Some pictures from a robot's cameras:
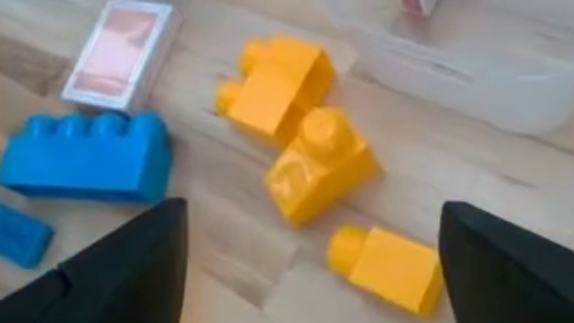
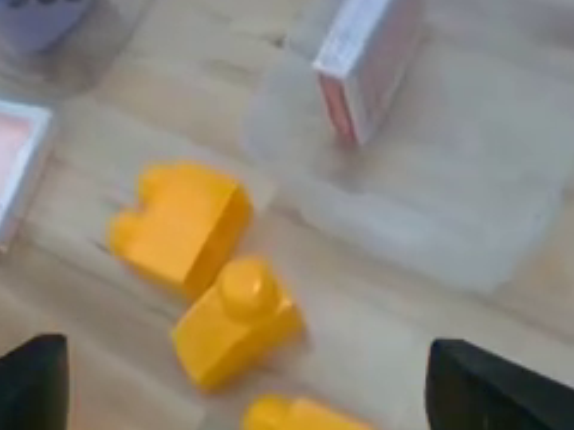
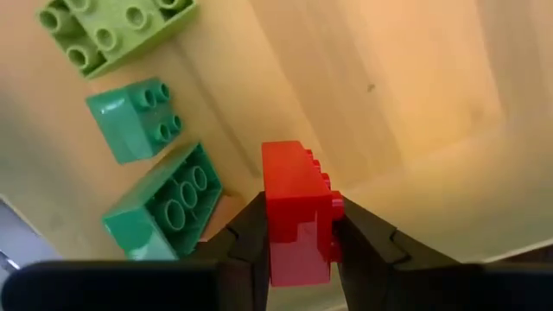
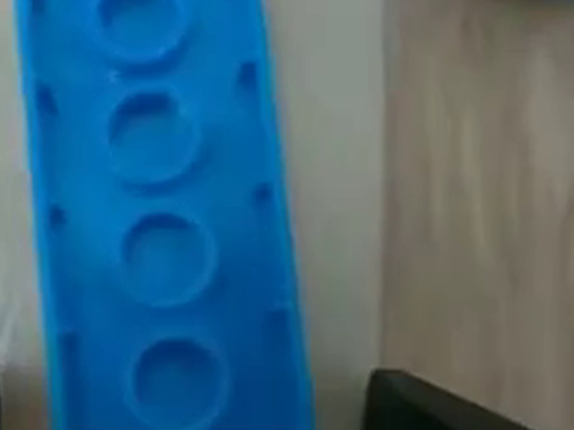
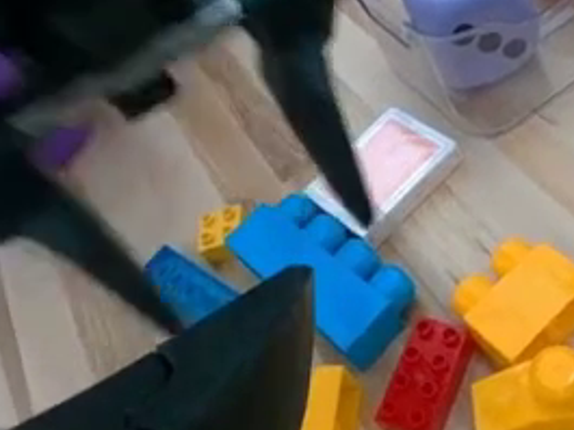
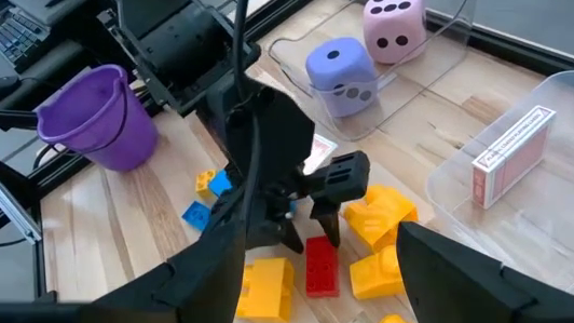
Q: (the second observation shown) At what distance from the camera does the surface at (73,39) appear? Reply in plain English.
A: Estimated at 50.9 cm.
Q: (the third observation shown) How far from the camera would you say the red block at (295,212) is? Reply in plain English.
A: The depth is 8.2 cm.
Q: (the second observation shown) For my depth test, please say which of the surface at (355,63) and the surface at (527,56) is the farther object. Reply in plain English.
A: The surface at (527,56) is deeper.
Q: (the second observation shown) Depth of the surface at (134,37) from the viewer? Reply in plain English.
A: Approximately 50.3 cm.
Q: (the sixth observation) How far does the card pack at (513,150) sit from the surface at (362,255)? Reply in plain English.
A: Just about 18.1 cm.
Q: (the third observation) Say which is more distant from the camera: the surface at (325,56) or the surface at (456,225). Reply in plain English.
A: The surface at (456,225), by depth.
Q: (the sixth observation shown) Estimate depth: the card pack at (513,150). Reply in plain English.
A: Around 31.9 cm.
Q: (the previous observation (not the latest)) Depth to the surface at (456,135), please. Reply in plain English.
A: 48.7 cm or so.
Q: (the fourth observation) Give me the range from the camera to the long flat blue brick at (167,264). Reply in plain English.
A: Its depth is about 10.1 cm.
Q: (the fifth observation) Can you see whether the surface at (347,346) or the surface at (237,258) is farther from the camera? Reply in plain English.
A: That's the surface at (237,258).
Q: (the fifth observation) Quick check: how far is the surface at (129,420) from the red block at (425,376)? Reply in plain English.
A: The distance is about 33.4 cm.
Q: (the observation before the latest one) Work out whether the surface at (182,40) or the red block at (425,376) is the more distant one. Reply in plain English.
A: I think the red block at (425,376).
